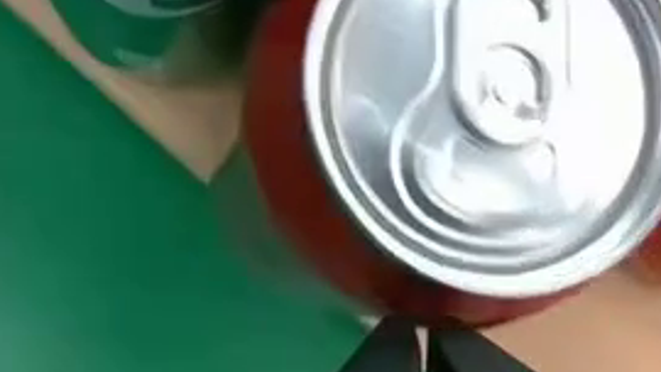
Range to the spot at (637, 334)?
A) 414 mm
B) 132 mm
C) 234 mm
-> C)
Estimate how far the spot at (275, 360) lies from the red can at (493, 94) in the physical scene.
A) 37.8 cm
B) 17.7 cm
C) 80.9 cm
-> B)
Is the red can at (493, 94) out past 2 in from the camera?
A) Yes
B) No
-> A)
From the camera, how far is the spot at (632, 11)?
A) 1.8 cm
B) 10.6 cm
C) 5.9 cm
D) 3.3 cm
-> B)
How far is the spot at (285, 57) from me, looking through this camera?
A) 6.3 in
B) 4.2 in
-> B)
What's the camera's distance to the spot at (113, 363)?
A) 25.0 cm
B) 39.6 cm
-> A)
